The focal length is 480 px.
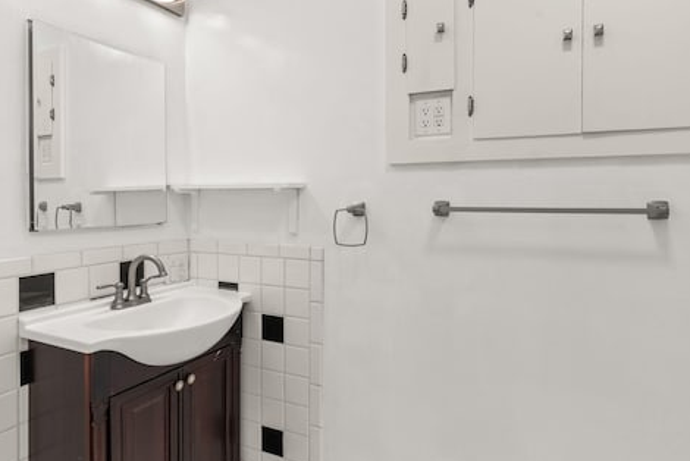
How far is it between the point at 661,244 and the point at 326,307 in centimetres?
114

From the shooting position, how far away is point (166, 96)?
6.85ft

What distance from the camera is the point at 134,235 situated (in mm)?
1970

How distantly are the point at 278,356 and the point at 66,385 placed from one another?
2.43 feet

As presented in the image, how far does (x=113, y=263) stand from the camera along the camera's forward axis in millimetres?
1882

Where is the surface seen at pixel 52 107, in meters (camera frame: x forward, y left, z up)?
(1.62, 0.98, 0.41)

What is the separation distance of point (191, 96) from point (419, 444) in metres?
1.72

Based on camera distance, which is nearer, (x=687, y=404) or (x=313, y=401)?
(x=687, y=404)

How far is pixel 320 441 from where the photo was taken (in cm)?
191

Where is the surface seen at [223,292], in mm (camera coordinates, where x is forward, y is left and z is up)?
(2049, 506, -259)

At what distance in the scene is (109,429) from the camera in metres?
1.48

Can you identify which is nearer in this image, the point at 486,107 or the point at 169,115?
the point at 486,107

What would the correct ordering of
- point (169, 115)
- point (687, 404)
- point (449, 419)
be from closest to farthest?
point (687, 404)
point (449, 419)
point (169, 115)

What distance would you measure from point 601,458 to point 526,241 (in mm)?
682

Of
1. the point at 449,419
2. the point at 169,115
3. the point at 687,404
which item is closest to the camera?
the point at 687,404

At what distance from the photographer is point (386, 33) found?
168 cm

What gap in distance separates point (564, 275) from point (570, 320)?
5.5 inches

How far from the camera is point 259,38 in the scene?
1.96m

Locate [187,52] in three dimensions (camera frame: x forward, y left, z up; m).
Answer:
(2.16, 0.71, 0.81)

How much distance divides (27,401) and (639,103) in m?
2.08

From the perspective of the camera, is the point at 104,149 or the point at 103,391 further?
the point at 104,149

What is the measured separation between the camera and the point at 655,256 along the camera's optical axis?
1.36 metres

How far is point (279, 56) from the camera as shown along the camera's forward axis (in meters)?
1.91
